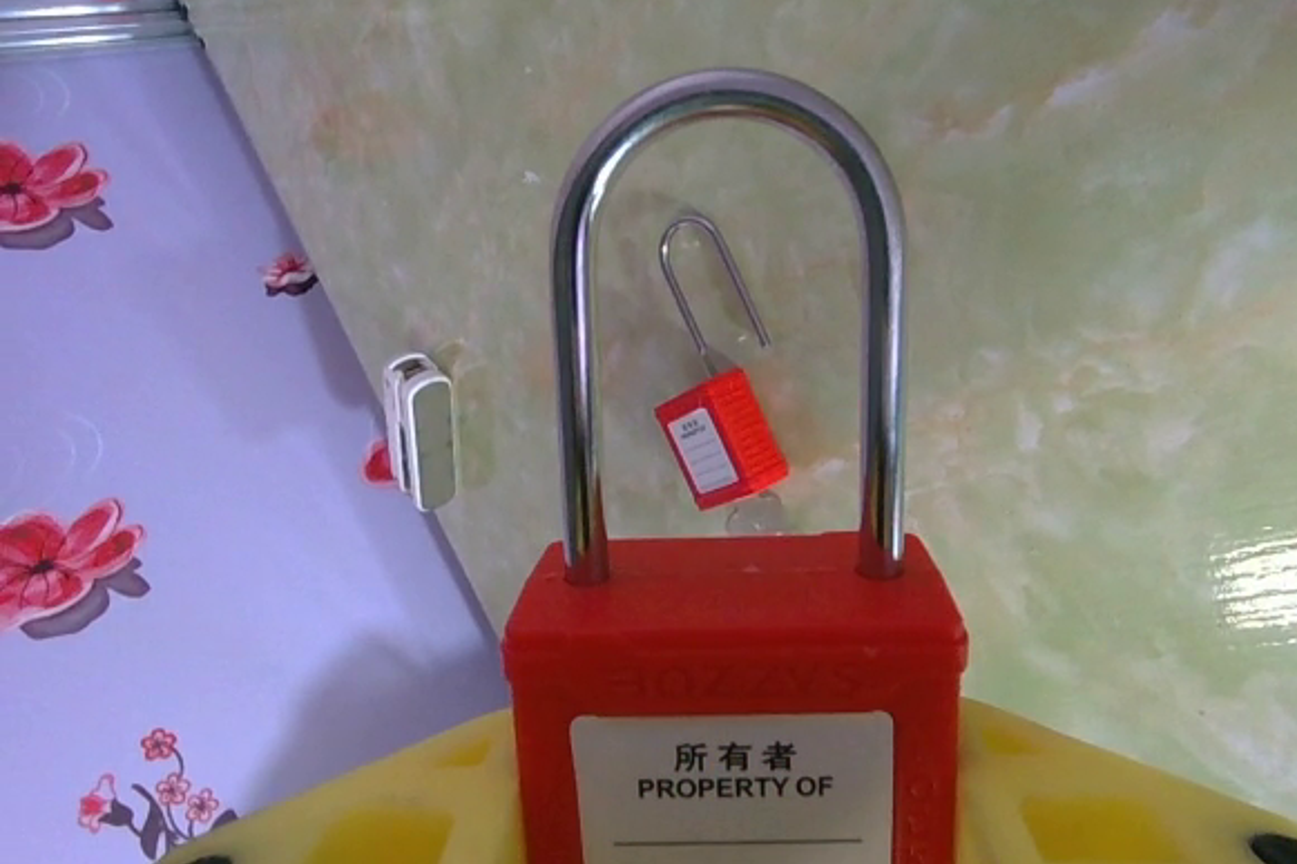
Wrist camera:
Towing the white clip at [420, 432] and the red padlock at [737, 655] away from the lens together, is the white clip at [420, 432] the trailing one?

no

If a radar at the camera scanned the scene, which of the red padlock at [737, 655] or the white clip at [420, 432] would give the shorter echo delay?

the red padlock

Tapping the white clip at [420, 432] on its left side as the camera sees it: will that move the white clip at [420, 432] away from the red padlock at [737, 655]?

no

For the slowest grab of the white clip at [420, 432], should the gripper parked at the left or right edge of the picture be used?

right

